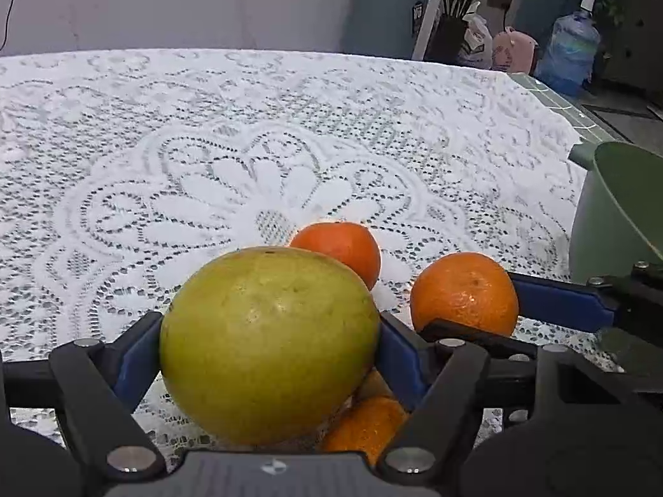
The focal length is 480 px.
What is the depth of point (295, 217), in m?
0.283
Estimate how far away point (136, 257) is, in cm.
23.7
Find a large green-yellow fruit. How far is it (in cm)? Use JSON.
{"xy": [268, 335], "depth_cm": 12.1}
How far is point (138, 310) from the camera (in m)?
0.211
